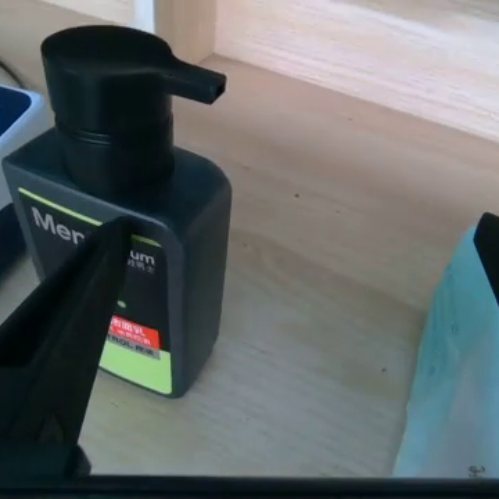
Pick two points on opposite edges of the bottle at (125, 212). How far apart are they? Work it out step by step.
Actual size ≈ 6.9 cm
Endpoints: (17, 212), (229, 212)
Size in pixels = 229 - 17 = 212 px
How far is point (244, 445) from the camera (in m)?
0.185
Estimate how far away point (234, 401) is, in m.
0.197
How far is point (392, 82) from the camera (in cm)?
38.6
